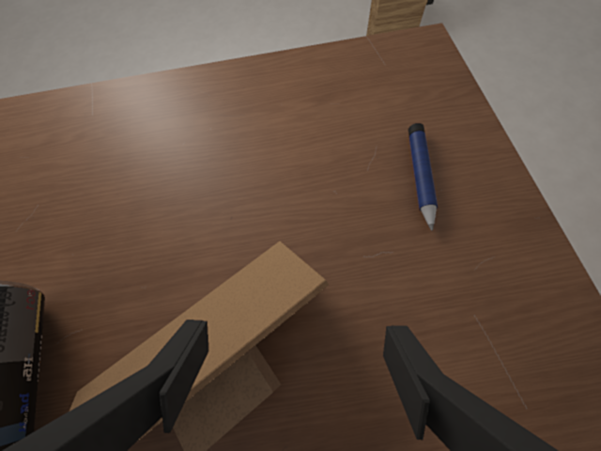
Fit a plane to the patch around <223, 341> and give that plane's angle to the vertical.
45 deg
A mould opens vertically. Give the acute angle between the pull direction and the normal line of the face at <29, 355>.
77 deg
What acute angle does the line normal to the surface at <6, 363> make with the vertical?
79 deg
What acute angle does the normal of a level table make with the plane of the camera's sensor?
67 deg
